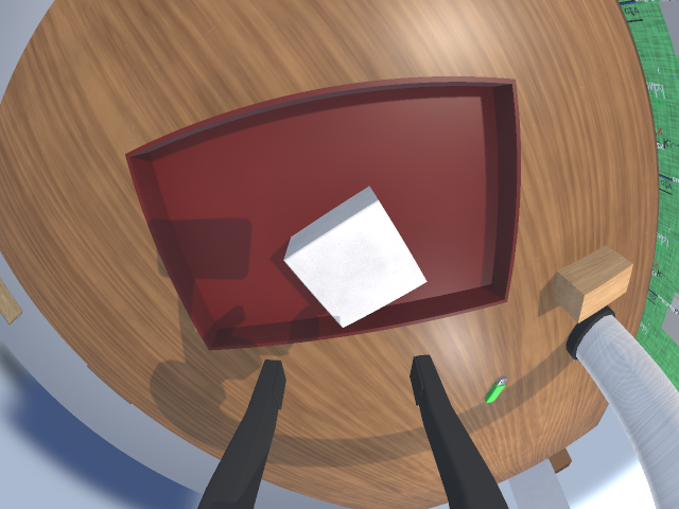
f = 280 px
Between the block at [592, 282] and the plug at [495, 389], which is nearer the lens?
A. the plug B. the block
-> B
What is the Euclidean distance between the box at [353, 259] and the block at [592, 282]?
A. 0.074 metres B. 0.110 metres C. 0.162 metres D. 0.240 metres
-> D
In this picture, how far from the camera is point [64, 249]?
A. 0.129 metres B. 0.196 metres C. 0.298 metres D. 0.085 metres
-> B
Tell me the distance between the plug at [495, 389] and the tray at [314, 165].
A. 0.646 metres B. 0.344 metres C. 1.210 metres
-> B
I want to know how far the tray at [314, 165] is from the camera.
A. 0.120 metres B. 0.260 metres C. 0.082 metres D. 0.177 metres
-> D
